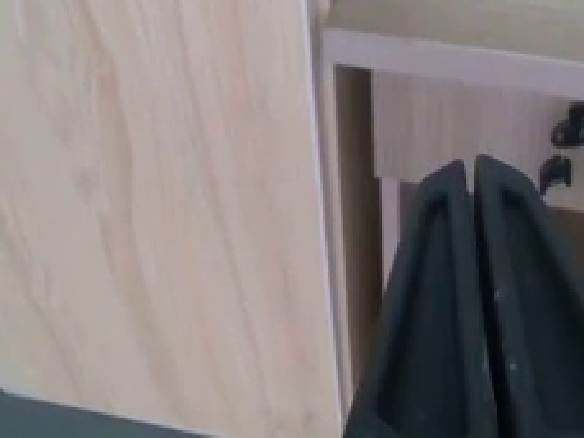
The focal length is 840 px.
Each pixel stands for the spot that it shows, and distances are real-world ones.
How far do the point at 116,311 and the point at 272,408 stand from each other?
207 millimetres

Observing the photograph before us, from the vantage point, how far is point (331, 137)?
0.621 m

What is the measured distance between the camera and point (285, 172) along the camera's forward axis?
2.133ft

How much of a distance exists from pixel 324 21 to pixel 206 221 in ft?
0.761

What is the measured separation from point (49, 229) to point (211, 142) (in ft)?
0.714

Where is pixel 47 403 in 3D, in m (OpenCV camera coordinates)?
(-0.308, 0.240, 1.114)

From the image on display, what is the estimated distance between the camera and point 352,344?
818 mm

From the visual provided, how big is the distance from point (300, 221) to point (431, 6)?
216 millimetres

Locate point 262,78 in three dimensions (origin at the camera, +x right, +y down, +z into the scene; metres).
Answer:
(-0.017, -0.097, 0.588)

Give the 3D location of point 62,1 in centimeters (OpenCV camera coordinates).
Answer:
(-15.1, -14.6, 58.4)

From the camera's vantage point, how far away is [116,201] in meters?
0.730

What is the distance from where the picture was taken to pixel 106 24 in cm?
58.9

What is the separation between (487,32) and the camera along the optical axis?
53.2 centimetres

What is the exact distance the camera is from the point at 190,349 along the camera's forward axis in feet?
2.886

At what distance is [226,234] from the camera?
72.4 cm

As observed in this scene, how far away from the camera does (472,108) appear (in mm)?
568

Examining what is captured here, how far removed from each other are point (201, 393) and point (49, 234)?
0.873 ft
